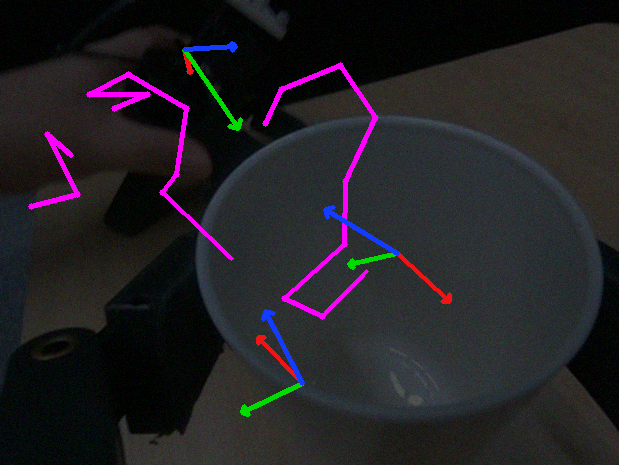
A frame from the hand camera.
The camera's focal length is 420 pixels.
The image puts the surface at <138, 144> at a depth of 21.3 cm.
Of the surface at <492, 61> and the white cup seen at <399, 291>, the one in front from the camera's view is the white cup seen at <399, 291>.
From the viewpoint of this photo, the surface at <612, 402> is 7.1 cm away.
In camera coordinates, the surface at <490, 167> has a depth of 9.2 cm.
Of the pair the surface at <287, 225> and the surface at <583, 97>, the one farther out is the surface at <583, 97>.
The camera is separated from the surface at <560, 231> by 8.0 cm.
